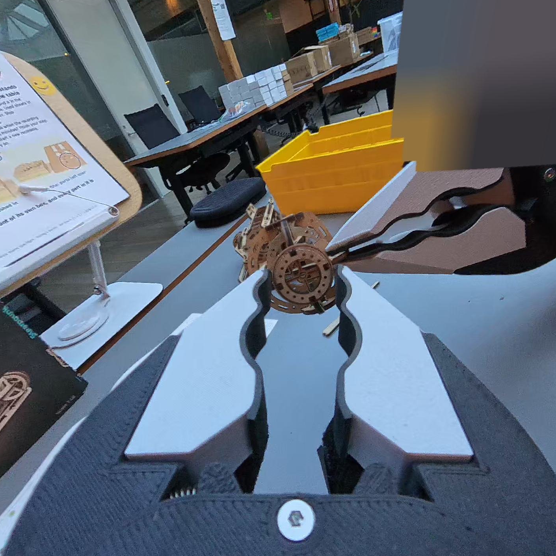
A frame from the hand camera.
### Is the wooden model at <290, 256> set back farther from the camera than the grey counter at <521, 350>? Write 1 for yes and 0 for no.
0

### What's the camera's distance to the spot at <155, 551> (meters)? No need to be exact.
I'd estimate 0.05 m.

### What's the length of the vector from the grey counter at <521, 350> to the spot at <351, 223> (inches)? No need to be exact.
Looks like 7 in.

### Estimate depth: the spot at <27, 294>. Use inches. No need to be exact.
Somewhere near 47 in.

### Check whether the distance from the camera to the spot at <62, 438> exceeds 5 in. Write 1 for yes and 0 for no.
1

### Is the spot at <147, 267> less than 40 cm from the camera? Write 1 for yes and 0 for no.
0

